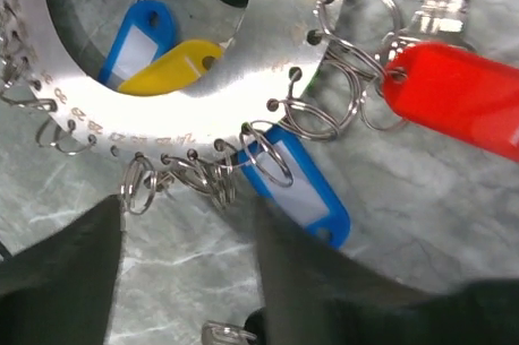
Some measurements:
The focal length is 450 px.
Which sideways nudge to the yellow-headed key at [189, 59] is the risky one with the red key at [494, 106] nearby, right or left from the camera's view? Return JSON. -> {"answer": "right"}
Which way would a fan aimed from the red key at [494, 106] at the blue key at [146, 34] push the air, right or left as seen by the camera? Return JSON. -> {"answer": "left"}
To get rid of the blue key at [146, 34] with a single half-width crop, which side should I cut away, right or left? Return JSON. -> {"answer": "left"}
